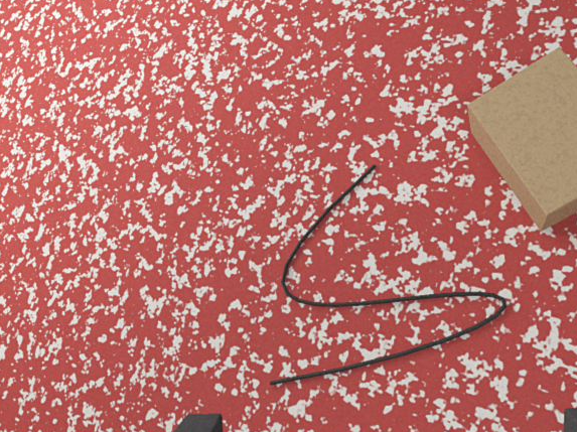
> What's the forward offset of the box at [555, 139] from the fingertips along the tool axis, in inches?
About 8.1 inches
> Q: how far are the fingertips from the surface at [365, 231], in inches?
About 11.1 inches
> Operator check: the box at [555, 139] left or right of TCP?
Right
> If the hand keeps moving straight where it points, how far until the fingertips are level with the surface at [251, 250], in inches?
About 12.3 inches
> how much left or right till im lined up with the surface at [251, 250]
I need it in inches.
Left: 4.0 inches
